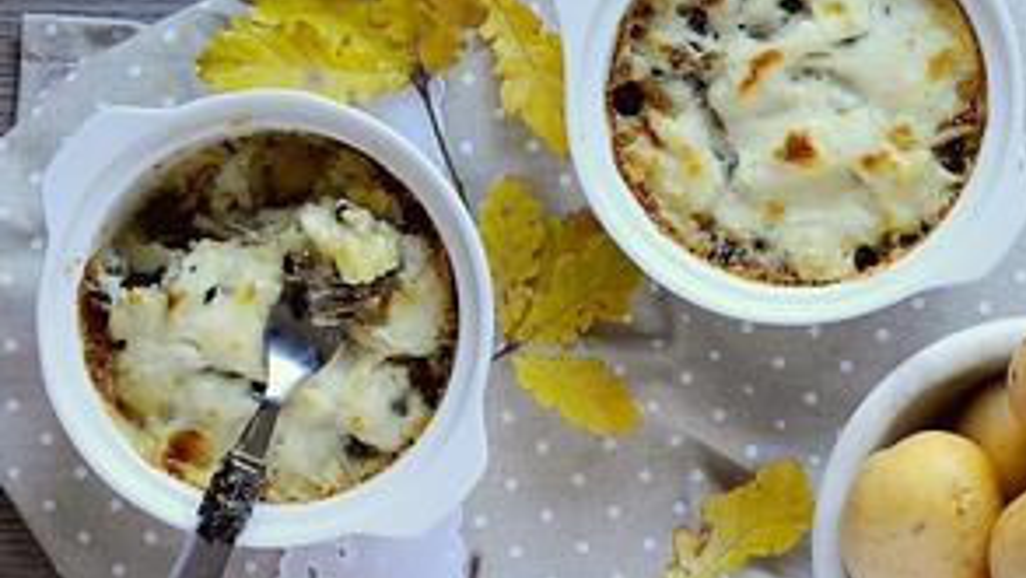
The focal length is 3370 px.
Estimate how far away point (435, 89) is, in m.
1.19
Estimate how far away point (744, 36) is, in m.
1.15
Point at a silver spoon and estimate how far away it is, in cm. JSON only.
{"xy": [218, 527], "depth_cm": 111.8}
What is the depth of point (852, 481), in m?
1.12
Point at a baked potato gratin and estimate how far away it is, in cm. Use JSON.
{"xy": [796, 96], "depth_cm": 113.9}
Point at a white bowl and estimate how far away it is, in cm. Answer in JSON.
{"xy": [590, 113], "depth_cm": 113.2}
